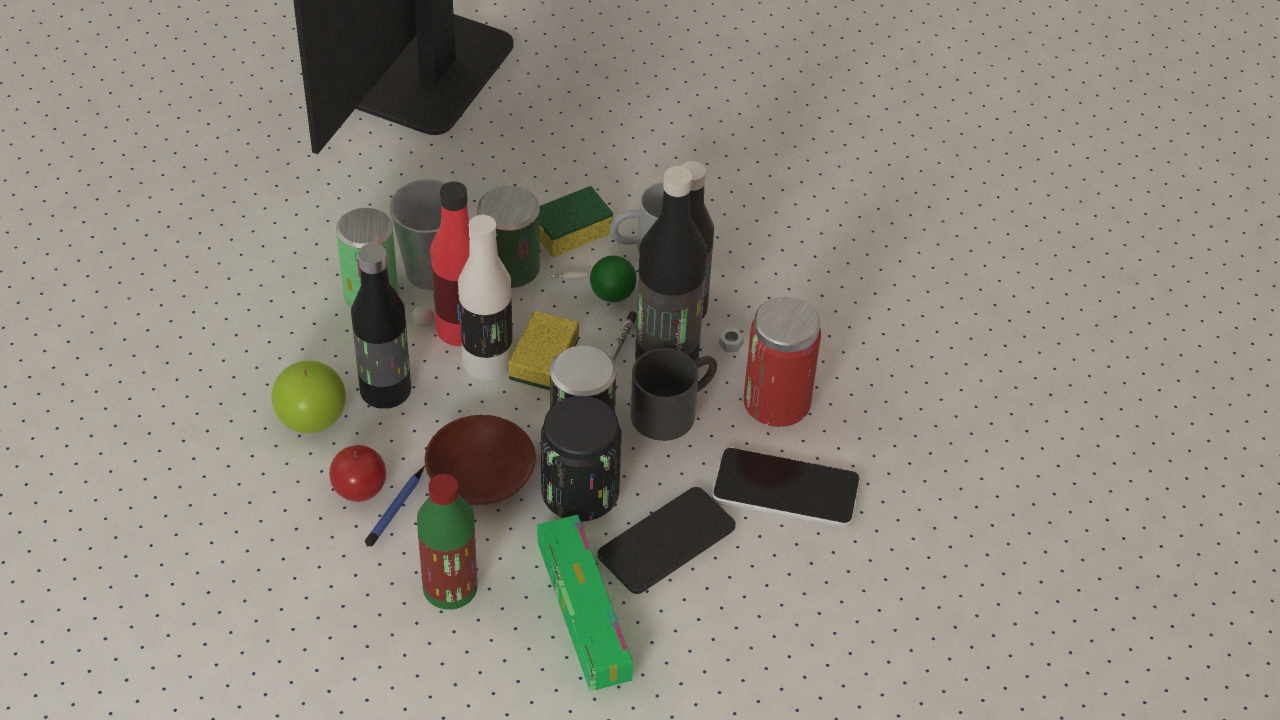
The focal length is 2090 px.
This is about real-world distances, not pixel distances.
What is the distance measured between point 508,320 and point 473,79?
1.654 ft

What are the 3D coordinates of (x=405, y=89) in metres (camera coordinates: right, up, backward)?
(-0.310, 0.357, -2.759)

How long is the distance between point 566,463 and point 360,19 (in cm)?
66.3

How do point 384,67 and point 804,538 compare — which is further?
point 384,67

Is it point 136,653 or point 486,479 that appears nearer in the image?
point 136,653

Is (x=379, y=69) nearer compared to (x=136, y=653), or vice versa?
(x=136, y=653)

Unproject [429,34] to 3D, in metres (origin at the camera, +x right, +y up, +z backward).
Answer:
(-0.272, 0.421, -2.705)

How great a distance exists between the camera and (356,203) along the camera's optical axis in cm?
263.4

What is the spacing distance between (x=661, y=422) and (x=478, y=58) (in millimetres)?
682

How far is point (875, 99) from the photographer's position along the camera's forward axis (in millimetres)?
2788

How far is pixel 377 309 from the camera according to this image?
2303 millimetres

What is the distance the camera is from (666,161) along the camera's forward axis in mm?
2700

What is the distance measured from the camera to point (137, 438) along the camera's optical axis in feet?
7.817

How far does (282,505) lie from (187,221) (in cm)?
46.5

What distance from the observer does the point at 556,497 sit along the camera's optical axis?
7.540 ft

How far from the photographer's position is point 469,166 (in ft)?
8.803

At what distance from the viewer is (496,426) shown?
237.7 cm
